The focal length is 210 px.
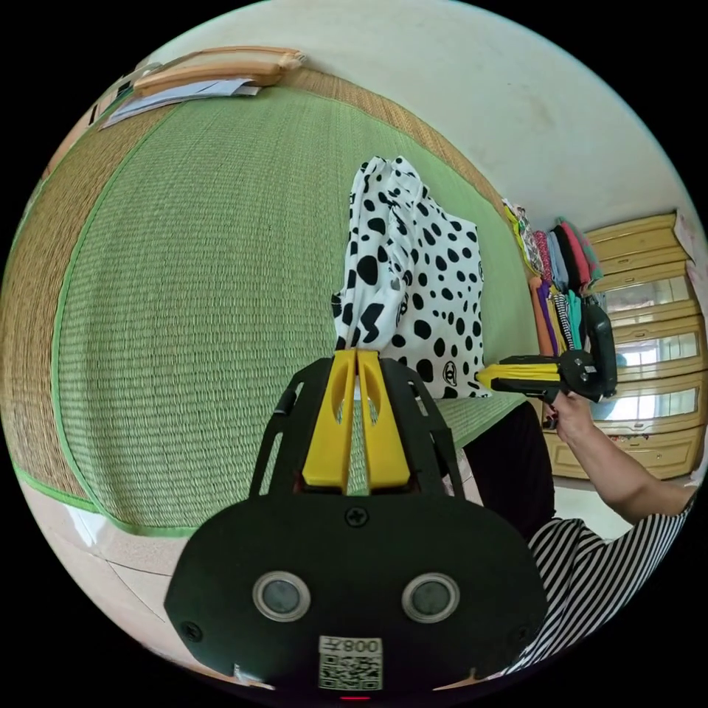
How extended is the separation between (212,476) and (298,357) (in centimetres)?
14.9

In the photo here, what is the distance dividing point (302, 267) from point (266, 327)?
0.083 m

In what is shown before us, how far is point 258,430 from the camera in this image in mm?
180

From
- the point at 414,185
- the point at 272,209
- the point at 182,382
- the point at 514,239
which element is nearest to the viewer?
the point at 182,382

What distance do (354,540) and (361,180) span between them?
38.6 centimetres

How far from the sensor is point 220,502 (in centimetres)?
14.6

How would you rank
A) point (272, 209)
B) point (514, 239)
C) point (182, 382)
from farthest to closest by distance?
point (514, 239) → point (272, 209) → point (182, 382)

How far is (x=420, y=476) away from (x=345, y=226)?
0.304 m

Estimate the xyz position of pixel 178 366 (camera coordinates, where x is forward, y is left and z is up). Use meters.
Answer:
(0.146, 0.164, -0.005)

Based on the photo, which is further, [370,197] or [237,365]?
[370,197]

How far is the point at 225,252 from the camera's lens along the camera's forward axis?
0.573ft

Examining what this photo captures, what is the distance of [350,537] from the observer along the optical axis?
0.042m

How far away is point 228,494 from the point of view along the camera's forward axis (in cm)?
15.3

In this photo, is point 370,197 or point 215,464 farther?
point 370,197

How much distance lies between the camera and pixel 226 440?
6.40 inches

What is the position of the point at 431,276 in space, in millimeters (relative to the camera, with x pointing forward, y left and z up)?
(294, -111, 130)

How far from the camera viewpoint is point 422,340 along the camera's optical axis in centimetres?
26.9

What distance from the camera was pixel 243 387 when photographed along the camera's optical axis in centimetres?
17.8

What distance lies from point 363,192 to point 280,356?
10.57 inches

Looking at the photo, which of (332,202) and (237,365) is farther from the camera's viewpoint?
(332,202)

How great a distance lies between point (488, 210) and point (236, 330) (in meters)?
0.952

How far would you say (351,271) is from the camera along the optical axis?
0.717 feet

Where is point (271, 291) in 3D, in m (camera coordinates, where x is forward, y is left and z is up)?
(0.200, 0.093, 0.073)
